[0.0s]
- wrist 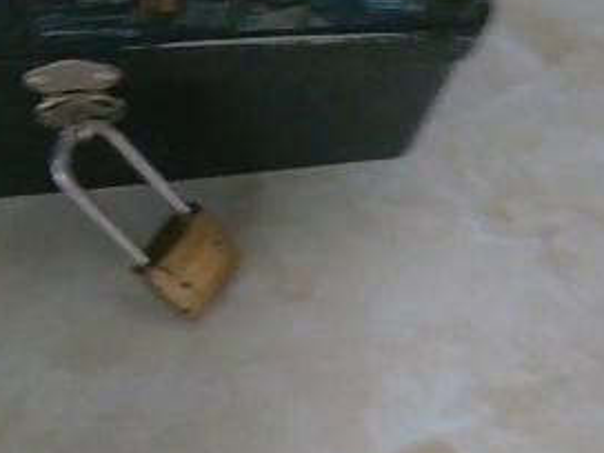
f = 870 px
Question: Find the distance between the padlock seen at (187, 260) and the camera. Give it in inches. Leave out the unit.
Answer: 11.3

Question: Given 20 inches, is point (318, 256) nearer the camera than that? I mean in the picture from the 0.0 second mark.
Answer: Yes.

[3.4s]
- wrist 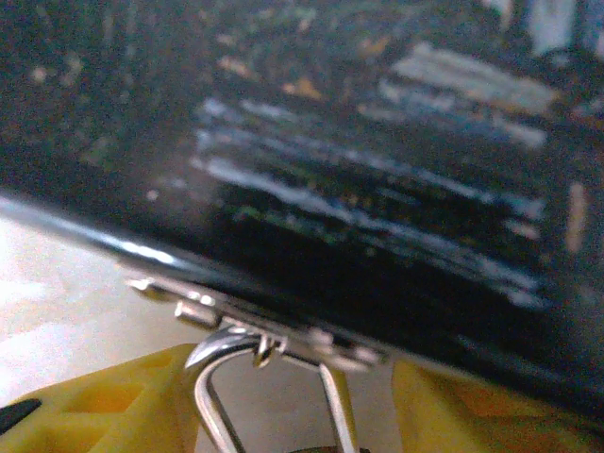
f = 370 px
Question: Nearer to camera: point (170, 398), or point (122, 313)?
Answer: point (170, 398)

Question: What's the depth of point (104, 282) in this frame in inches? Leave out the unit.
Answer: 4.3

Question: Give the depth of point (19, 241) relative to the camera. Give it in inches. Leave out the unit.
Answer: 4.4

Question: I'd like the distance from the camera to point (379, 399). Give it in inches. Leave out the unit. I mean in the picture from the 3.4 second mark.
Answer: 4.0

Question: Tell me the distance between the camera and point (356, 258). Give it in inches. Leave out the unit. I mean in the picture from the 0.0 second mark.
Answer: 12.5

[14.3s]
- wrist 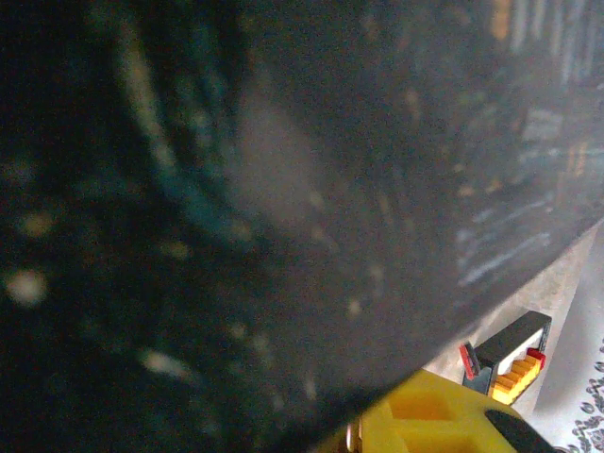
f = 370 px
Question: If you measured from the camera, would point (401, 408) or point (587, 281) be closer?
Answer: point (401, 408)

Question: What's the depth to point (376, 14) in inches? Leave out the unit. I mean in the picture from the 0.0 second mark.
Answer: 10.1

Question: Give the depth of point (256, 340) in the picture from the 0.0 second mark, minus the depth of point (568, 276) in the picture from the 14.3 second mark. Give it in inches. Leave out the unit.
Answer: -6.0

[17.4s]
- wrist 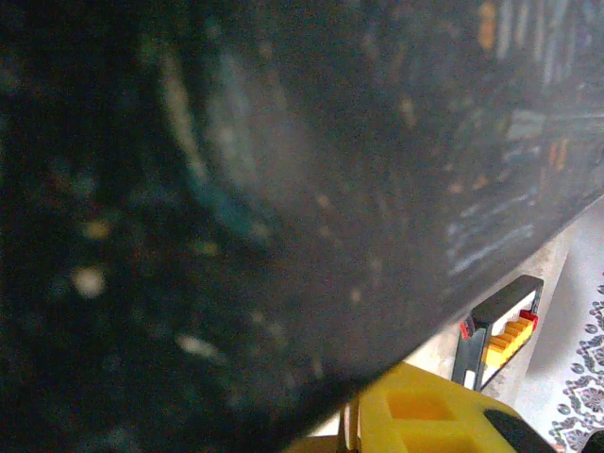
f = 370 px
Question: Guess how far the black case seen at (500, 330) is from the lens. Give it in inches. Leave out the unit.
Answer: 11.8

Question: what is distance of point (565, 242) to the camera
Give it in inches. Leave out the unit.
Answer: 19.0

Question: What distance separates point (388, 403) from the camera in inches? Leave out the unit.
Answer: 2.5

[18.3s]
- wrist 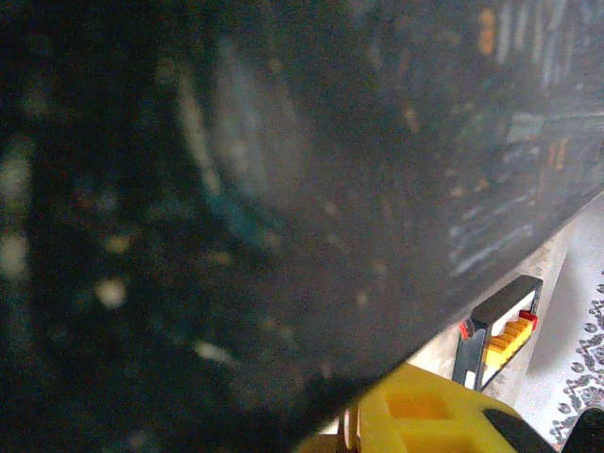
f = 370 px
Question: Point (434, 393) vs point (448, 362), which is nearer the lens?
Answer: point (434, 393)

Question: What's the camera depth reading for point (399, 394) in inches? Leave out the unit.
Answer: 2.7

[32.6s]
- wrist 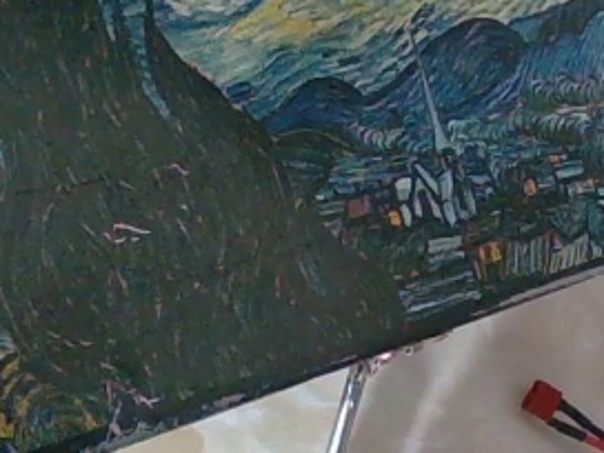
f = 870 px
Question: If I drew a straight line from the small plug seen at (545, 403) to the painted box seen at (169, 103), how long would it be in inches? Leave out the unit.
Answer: 8.4

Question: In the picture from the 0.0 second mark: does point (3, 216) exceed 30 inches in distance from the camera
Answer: No.

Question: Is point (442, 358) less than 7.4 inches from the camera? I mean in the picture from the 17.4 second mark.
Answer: No.

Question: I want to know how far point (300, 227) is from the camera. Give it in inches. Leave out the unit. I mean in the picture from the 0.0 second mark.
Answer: 12.6

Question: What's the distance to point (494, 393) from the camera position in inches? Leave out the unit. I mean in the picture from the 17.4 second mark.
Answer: 16.0

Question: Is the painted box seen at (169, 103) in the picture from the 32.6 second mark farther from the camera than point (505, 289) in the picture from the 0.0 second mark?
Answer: No.

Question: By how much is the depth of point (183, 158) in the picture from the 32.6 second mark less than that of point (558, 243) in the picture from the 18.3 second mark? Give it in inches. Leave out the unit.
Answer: 11.4

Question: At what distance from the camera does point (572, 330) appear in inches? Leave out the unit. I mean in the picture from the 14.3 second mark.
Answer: 21.8

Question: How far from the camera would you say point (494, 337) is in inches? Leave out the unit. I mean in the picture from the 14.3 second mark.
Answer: 11.9

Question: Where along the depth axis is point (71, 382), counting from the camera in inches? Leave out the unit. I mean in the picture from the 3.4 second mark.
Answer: 2.7

